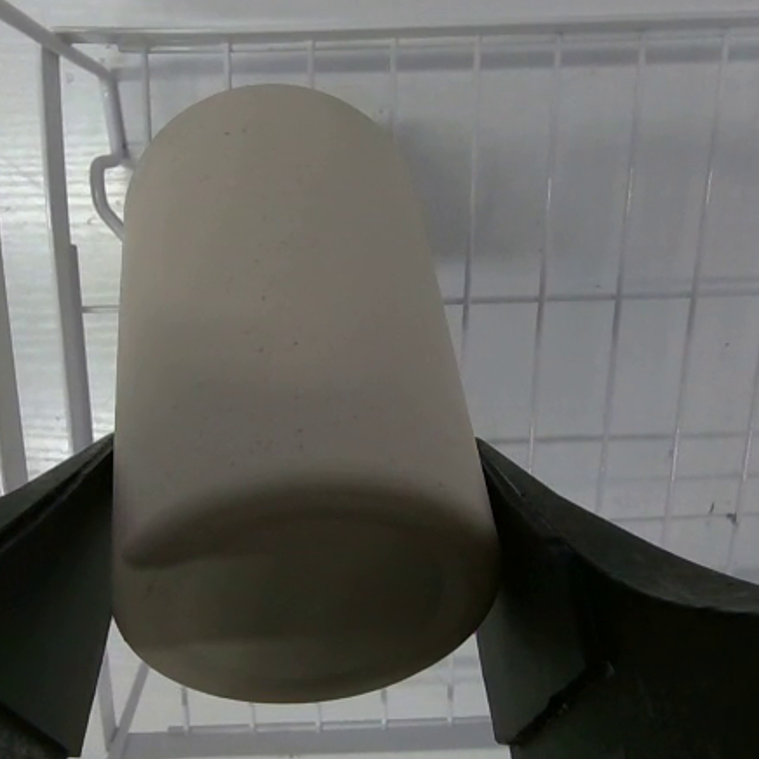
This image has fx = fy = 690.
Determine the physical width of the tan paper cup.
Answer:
2.4 in.
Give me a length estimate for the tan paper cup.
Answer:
5.2 in.
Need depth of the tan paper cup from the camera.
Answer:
4.1 in.
